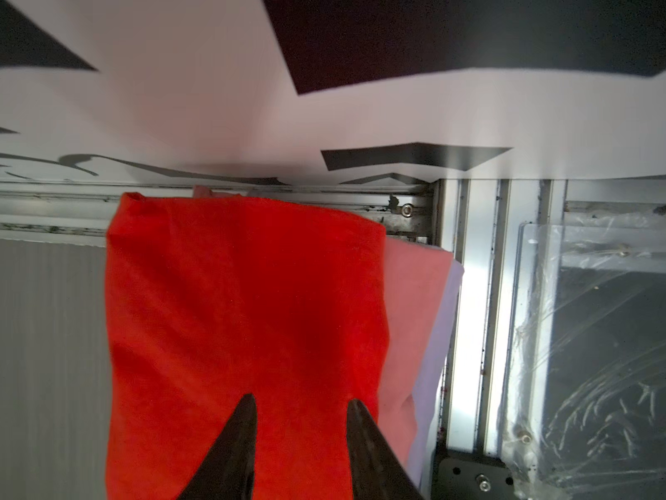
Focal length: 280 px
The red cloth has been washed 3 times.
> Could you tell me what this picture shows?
A gripper's two dark fingers are over a stack of red, pink and purple cloth-like items, with metal rails and a clear plastic-covered item to the right and a white surface with black markings above.
> What distance is the point seen at (412,294) from the camera at?
20.3 cm
> What's the 3D distance the point seen at (412,294) to point (225,482)?
16.6 cm
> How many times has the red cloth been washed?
3 times
> what depth is point (478,200) at
24.0 cm
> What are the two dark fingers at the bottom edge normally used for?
Gripping and picking up objects
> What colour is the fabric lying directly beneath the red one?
Pink
